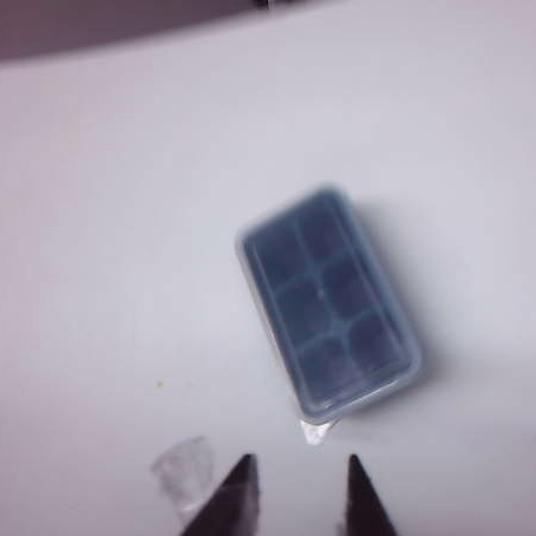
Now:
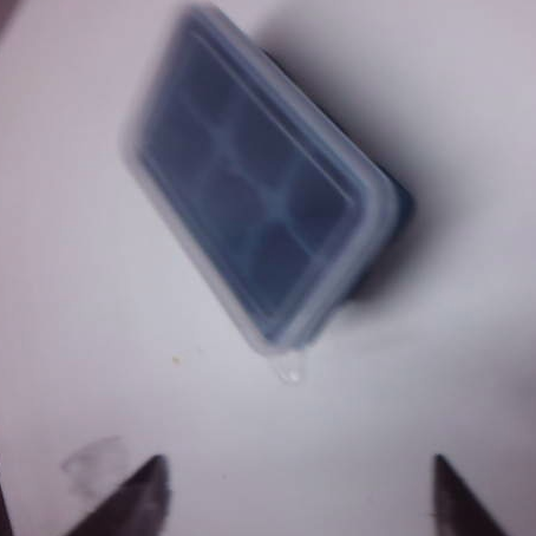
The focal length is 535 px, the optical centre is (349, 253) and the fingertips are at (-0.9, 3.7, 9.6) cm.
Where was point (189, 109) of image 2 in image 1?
[296, 236]
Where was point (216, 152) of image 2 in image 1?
[307, 274]
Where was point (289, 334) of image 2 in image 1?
[324, 416]
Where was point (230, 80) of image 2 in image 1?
[341, 240]
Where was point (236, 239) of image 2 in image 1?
[300, 335]
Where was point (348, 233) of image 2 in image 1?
[392, 374]
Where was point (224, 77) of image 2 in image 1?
[337, 236]
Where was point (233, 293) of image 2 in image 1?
[286, 370]
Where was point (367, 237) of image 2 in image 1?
[402, 381]
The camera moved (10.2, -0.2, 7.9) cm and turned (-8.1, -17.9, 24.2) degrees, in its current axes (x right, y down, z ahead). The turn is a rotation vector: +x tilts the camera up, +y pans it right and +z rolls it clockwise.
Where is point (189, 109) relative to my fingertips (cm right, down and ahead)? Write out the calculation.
In image 1: (296, 236)
Lens distortion: small
Without the rotation = (296, 236) rotated by (8.1, 17.9, -24.2) degrees = (442, 149)
Shift in x = 442 − 189 = 253 px
Pixels from centre = 442 − 349 = 93 px
Depth = (focal length × move right − pixels from centre × move ahead) / shift = (535 × 10.2 − 93 × 7.9) / 253 = (5457 − 734.7) / 253 = 4722.3 / 253 = 18.7 cm
Right of the camera = (x − centre x) × depth / focal length = (189 − 349) × 18.7 / 535 = -5.6 cm
Down from the camera = (y − centre y) × depth / focal length = (109 − 253) × 18.7 / 535 = -5.0 cm
Offset = (right, down, depth) − fingertips = (-5.6, -5.0, 18.7) − (-0.9, 3.7, 9.6) = (-4.7, -8.7, 9.1) cm
Between the fingers? no
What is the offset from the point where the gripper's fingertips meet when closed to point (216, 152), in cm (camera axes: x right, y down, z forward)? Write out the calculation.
In image 1: (307, 274)
Lens distortion: small
Without the rotation = (307, 274) rotated by (8.1, 17.9, -24.2) degrees = (468, 179)
Shift in x = 468 − 216 = 252 px
Pixels from centre = 468 − 349 = 119 px
Depth = (focal length × move right − pixels from centre × move ahead) / shift = (535 × 10.2 − 119 × 7.9) / 252 = (5457 − 940.1) / 252 = 4516.9 / 252 = 17.9 cm
Right of the camera = (x − centre x) × depth / focal length = (216 − 349) × 17.9 / 535 = -4.4 cm
Down from the camera = (y − centre y) × depth / focal length = (152 − 253) × 17.9 / 535 = -3.4 cm
Offset = (right, down, depth) − fingertips = (-4.4, -3.4, 17.9) − (-0.9, 3.7, 9.6) = (-3.5, -7.1, 8.3) cm
Between the fingers? no
